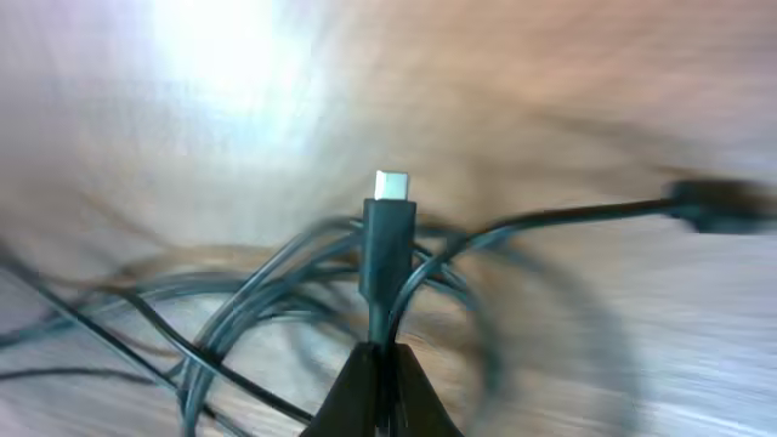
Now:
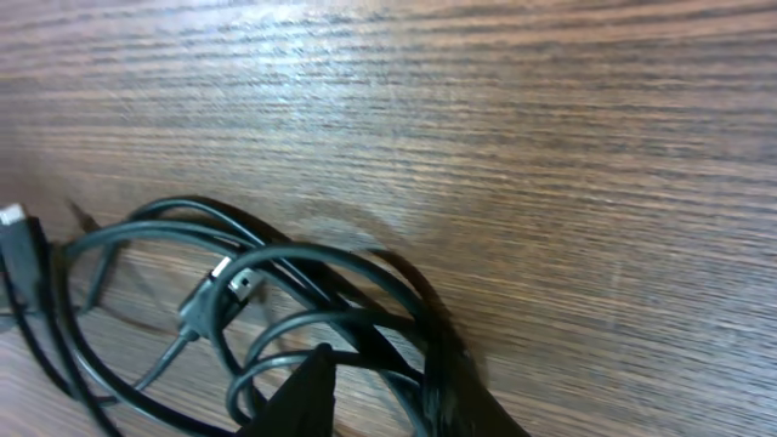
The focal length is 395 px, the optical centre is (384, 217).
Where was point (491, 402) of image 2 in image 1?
on the gripper
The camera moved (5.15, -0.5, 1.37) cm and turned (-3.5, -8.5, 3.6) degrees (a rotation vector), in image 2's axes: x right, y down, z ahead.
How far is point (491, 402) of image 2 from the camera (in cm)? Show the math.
Same point in image 1: it moves with the camera, so can't triangulate
Depth ≈ 6.5 cm
